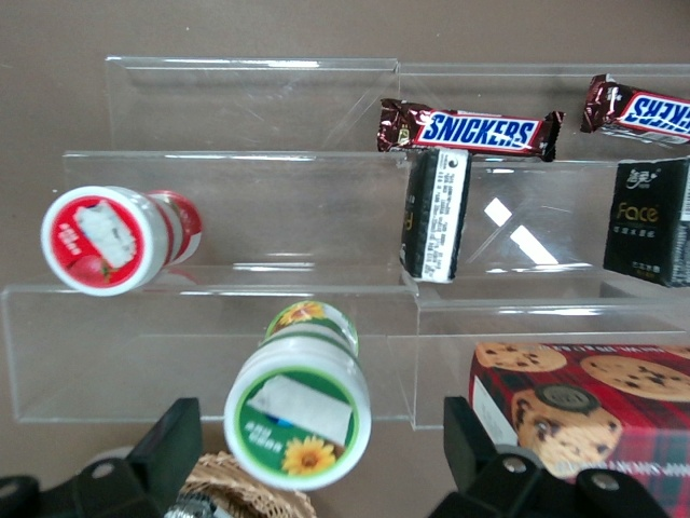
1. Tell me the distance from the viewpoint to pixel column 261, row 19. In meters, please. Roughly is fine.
0.35 m.
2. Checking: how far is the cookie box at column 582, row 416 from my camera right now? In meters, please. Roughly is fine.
0.16 m.
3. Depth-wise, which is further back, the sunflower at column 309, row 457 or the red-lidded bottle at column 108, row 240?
The red-lidded bottle.
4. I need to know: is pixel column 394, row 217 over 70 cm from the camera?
Nope.
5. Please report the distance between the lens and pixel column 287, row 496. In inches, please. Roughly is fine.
15 in.
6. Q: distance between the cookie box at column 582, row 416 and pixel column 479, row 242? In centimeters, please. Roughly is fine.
22 cm.
